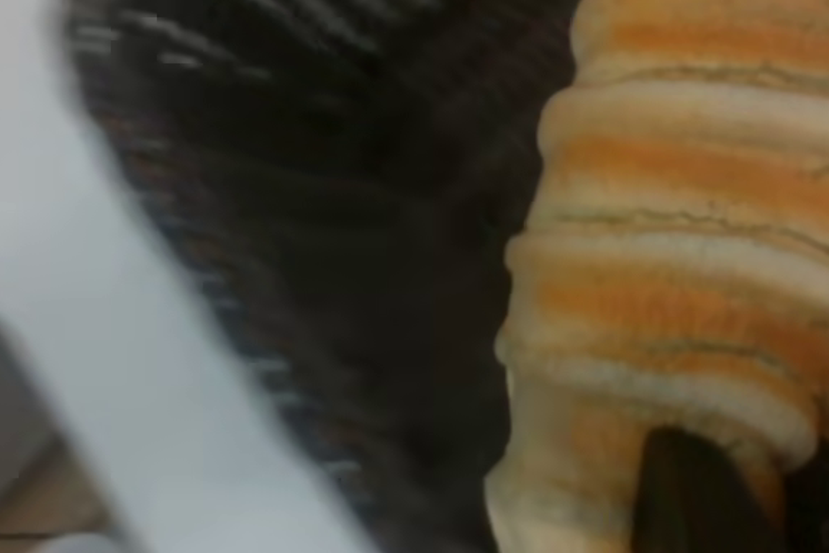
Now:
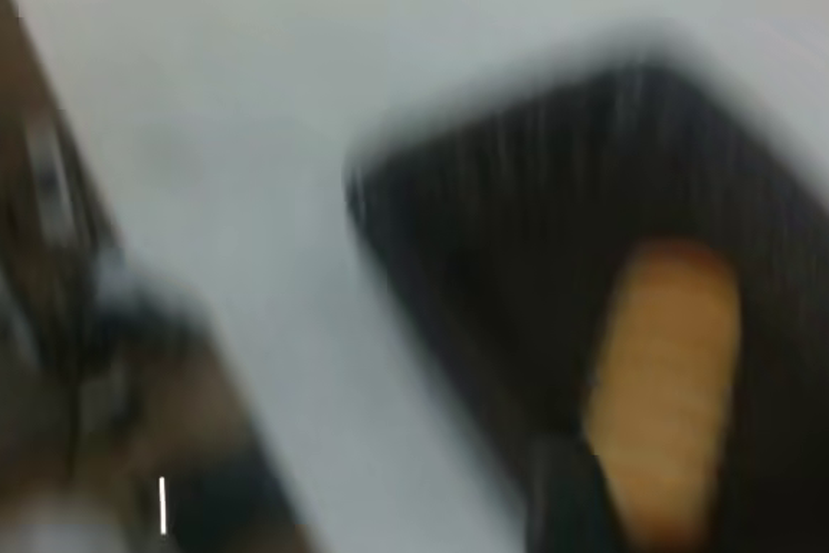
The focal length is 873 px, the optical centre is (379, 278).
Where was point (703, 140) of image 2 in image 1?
out of view
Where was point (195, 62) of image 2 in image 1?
out of view
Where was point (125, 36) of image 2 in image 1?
out of view
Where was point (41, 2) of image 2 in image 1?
out of view
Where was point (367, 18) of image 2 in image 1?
out of view
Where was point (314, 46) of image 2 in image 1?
out of view
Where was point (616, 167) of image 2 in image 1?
out of view
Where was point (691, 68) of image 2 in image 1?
out of view
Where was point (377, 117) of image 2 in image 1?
out of view
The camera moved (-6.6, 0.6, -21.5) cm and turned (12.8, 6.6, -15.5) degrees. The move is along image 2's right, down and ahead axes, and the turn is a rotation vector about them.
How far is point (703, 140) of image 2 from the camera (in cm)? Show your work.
Match in image 1: out of view, so can't triangulate
Depth: about 49.6 cm
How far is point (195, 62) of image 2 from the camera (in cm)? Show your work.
Match in image 1: out of view, so can't triangulate
Depth: about 59.2 cm
